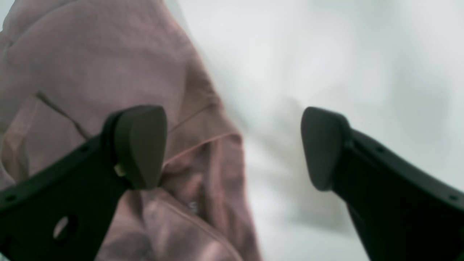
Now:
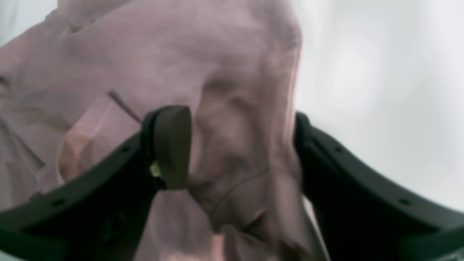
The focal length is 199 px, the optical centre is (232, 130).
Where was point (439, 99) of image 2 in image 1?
[272, 70]
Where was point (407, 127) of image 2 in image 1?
[256, 92]
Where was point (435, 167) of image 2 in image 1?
[274, 117]
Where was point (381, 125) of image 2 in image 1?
[241, 93]
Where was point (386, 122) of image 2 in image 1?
[244, 90]
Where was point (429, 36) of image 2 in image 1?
[264, 29]
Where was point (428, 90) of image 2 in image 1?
[266, 65]
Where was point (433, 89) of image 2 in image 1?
[268, 64]
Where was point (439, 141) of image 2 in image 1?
[275, 99]
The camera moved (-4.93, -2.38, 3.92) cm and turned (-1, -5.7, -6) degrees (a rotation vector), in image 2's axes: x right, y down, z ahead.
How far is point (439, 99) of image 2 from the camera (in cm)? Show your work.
Same point in image 1: (272, 70)
Lens distortion: small
Corrected for the turn = (272, 70) rotated by (1, 5.7, 6) degrees = (300, 70)
Disparity in x = 300 - 439 = -139 px
Pixels from centre = 300 - 232 = 68 px
Depth = (focal length × move right - pixels from centre × move ahead) / disparity = (199 × (-4.93) - 68 × 3.92) / (-139) = (-981.07 - 266.56) / (-139) = -1247.63 / (-139) = 9.0 cm
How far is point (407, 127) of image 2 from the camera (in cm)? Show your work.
Same point in image 1: (256, 92)
Lens distortion: small
Corrected for the turn = (256, 92) rotated by (1, 5.7, 6) degrees = (281, 91)
Disparity in x = 281 - 407 = -126 px
Pixels from centre = 281 - 232 = 49 px
Depth = (focal length × move right - pixels from centre × move ahead) / disparity = (199 × (-4.93) - 49 × 3.92) / (-126) = (-981.07 - 192.08) / (-126) = -1173.15 / (-126) = 9.3 cm
